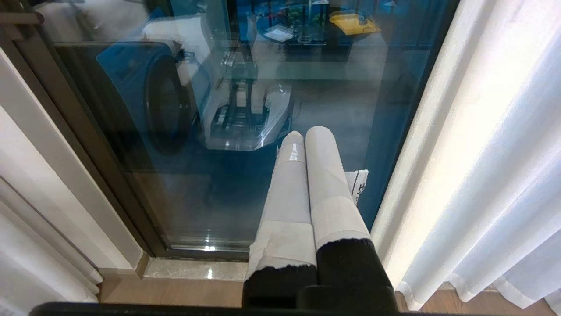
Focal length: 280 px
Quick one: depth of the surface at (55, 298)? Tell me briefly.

The z-distance from the camera to the surface at (55, 298) is 1.002m.

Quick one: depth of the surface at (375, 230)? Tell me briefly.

The z-distance from the camera to the surface at (375, 230) is 0.866m.

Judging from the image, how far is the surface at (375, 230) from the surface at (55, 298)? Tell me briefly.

Going straight from the surface at (375, 230) to the surface at (55, 298) covers 1.140m.

